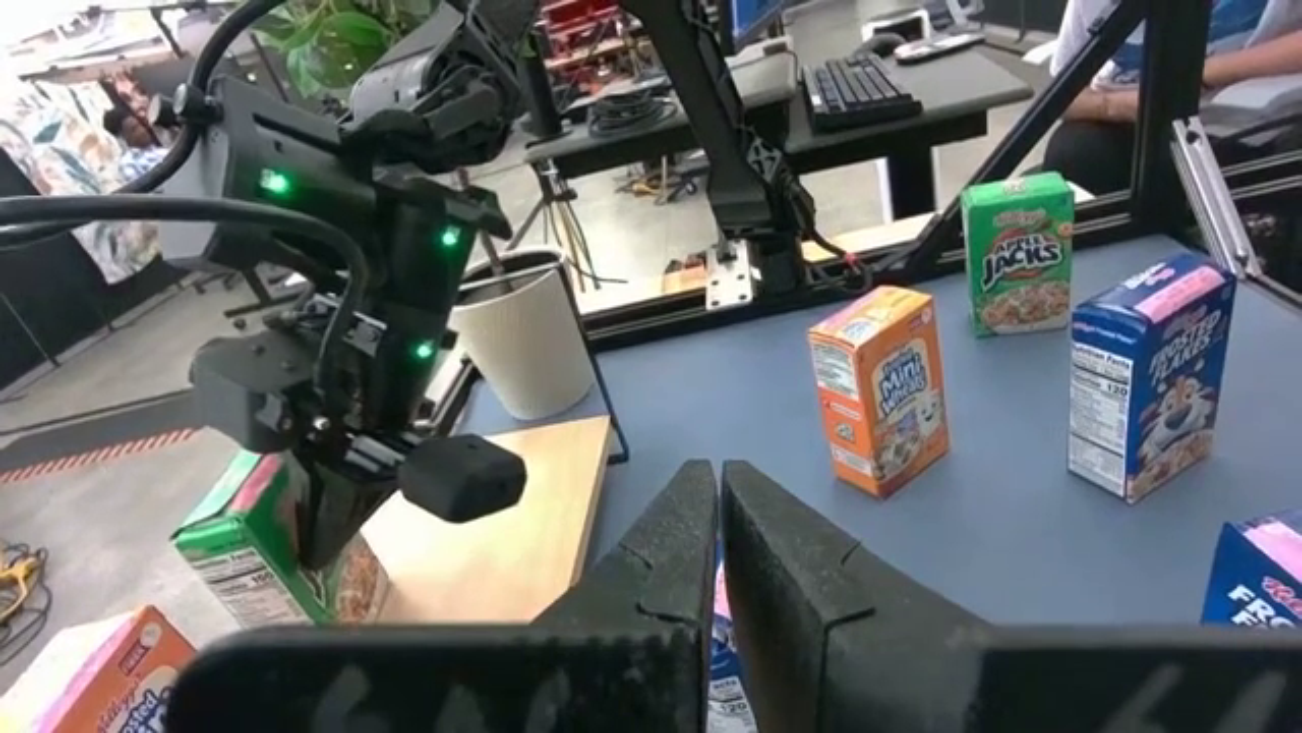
[request] If you read the photo like a line of English text, does the blue box at x=1150, y=326 come after or before the middle?
A) before
B) after
[reply] B
[request] To move the green cereal box at x=1020, y=210 farther from the middle of the picture, which way would it have to go, right or left?
A) right
B) left
[reply] A
